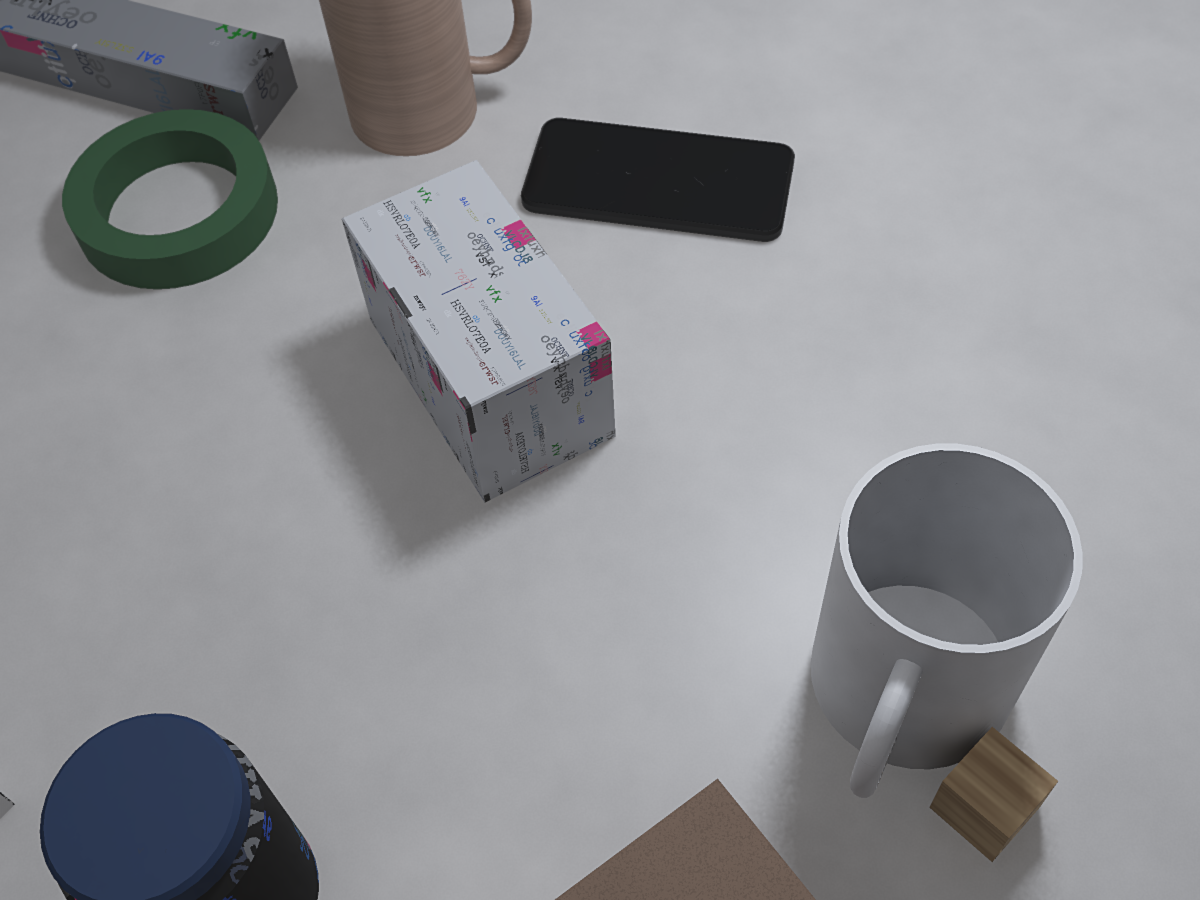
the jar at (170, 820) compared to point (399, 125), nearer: the jar at (170, 820)
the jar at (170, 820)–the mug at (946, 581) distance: 32.9 cm
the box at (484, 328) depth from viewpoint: 59.3 cm
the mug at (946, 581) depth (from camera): 58.8 cm
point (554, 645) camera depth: 59.4 cm
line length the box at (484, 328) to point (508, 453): 5.9 cm
